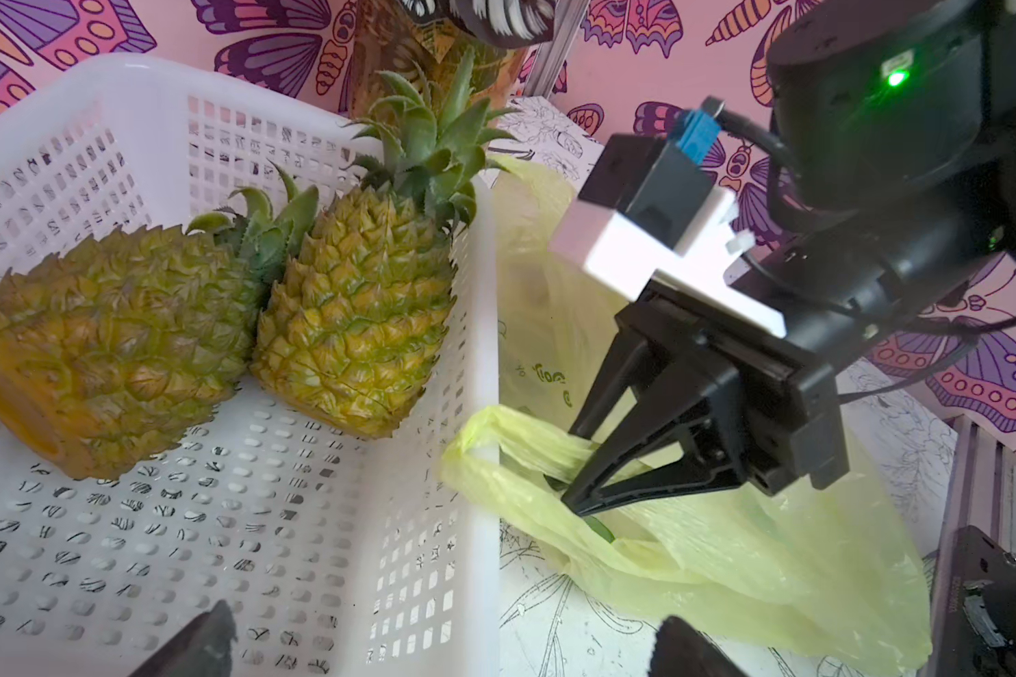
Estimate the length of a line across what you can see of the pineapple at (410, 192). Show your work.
Physical span ≈ 23.6 cm
Edges: (314, 416), (471, 52)
Apparent span = √((471 - 314)² + (416 - 52)²) = 396 px
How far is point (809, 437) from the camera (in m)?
0.17
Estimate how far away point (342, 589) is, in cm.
24.9
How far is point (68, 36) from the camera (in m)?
0.37
